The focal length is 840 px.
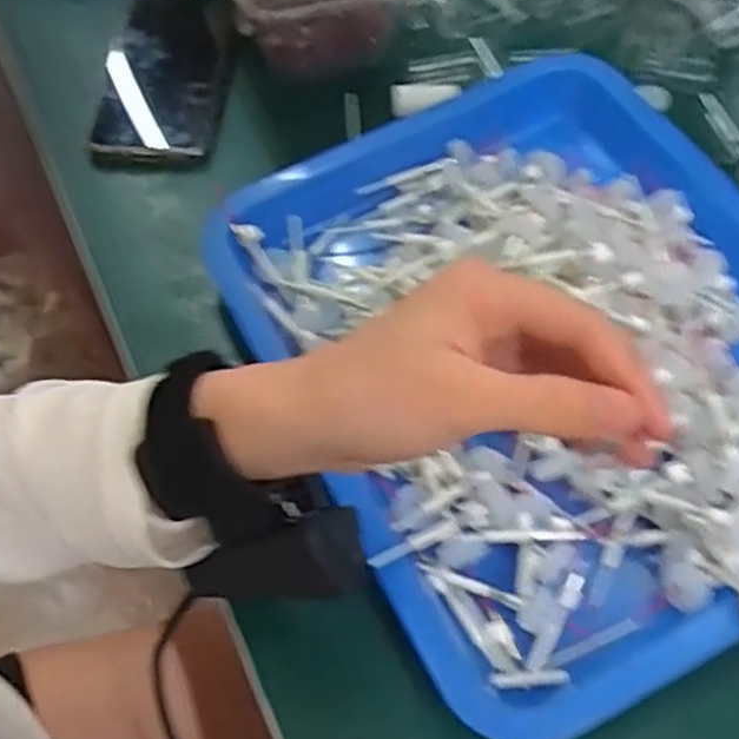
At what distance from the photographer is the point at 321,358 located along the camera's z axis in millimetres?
276

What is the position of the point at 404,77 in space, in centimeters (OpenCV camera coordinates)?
(2.5, -19.3, 57.0)

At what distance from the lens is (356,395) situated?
0.266 m

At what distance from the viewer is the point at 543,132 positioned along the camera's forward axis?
20.35 inches

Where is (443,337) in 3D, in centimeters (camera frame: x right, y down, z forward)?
(2.4, -1.0, 26.7)

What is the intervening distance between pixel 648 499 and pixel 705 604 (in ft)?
0.163

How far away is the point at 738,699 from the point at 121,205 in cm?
43.3

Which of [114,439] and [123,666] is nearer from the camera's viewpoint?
[114,439]

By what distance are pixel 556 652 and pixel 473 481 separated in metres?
0.084

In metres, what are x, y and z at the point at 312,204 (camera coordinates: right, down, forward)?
(-0.032, -0.093, 0.489)

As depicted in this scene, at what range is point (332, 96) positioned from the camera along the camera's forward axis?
1.956 ft

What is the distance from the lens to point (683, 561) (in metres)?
0.347

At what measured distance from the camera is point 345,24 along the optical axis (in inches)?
23.63

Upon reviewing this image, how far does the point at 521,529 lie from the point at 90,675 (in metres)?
0.358

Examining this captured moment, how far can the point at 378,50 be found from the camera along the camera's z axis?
61.3cm

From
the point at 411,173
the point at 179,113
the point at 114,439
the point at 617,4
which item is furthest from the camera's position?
the point at 617,4

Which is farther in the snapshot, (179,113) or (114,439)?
(179,113)

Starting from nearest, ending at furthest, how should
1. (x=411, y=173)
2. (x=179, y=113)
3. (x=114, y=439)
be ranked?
(x=114, y=439) < (x=411, y=173) < (x=179, y=113)

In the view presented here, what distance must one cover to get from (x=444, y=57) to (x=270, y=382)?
0.384m

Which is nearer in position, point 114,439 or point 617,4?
point 114,439

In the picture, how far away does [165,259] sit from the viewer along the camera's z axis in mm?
501

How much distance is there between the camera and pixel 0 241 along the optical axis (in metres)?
1.169

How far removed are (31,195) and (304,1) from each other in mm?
667
